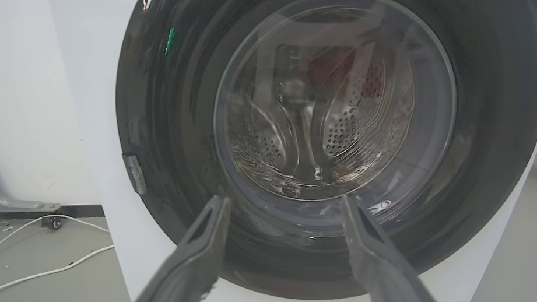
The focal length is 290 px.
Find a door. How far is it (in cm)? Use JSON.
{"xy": [285, 202], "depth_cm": 44.1}
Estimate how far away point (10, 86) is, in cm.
79.6
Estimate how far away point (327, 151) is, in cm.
42.6
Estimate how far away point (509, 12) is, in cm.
27.5
